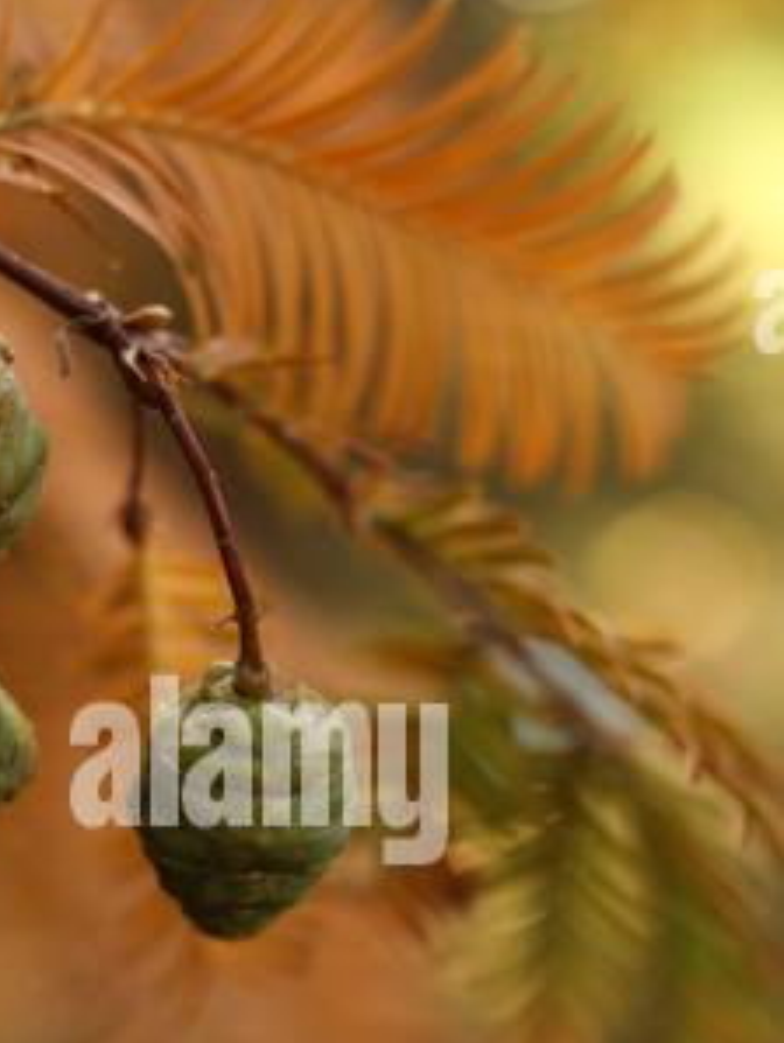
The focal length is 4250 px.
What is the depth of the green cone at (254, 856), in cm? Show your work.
Endpoints: (187, 700), (313, 886)
True size ≈ 1.9 cm
Apparent size = √((313 - 187)² + (886 - 700)²) = 225 px
Distance = focal length × true size / apparent size = 4250 × 1.9 / 225 = 35.9 cm
